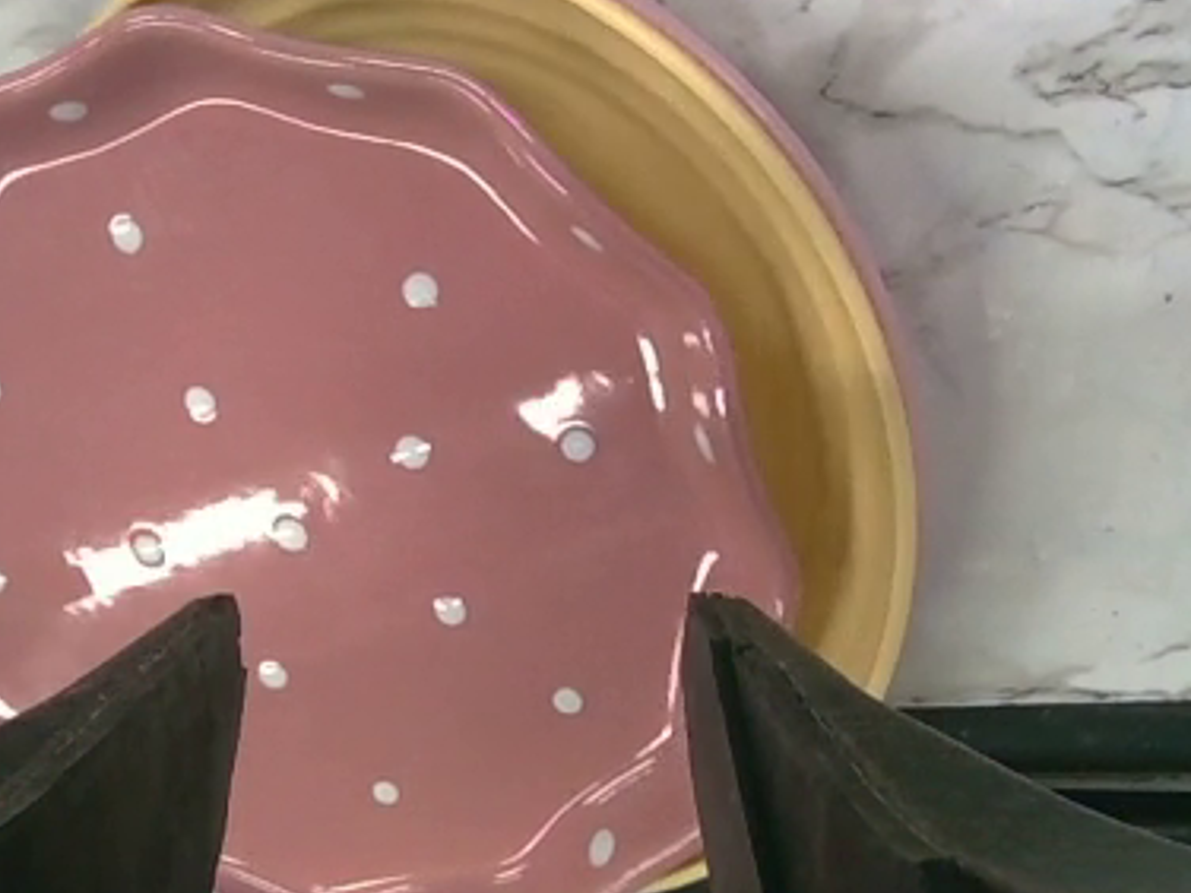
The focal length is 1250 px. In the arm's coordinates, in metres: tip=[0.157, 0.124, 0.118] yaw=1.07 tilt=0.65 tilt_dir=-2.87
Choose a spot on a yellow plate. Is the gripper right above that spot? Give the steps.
Yellow plate: pixel (609, 87)
Where the gripper would land: (685, 429)
Error right in the picture ~ -0.016 m
Error up in the picture ~ 0.054 m
Picture right, in the arm's axes = (cos(yaw), sin(yaw)) = (cos(1.07), sin(1.07)) = (0.480, 0.877)
Picture up, in the arm's axes = (-sin(yaw), cos(yaw)) = (-0.877, 0.480)
Move = error right * picture right + error up * picture up = -0.016 * (0.480, 0.877) + 0.054 * (-0.877, 0.480) = (-0.055, 0.012) m
Target = tip + move = (0.157, 0.124) + (-0.055, 0.012) = (0.102, 0.136) m
Distance to move = sqrt((-0.055)**2 + 0.012**2) = 0.056 m
Lined up (within 0.02 m)? 0.056 >= 0.02, so no
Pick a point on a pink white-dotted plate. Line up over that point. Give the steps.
Pink white-dotted plate: pixel (185, 308)
Where the gripper would land: (685, 429)
Error right in the picture ~ -0.091 m
Error up in the picture ~ 0.014 m
Picture right, in the arm's axes = (cos(yaw), sin(yaw)) = (cos(1.07), sin(1.07)) = (0.480, 0.877)
Picture up, in the arm's axes = (-sin(yaw), cos(yaw)) = (-0.877, 0.480)
Move = error right * picture right + error up * picture up = -0.091 * (0.480, 0.877) + 0.014 * (-0.877, 0.480) = (-0.056, -0.073) m
Target = tip + move = (0.157, 0.124) + (-0.056, -0.073) = (0.101, 0.051) m
Distance to move = sqrt((-0.056)**2 + (-0.073)**2) = 0.092 m
Lined up to begin with (within 0.02 m)? 0.092 >= 0.02, so no
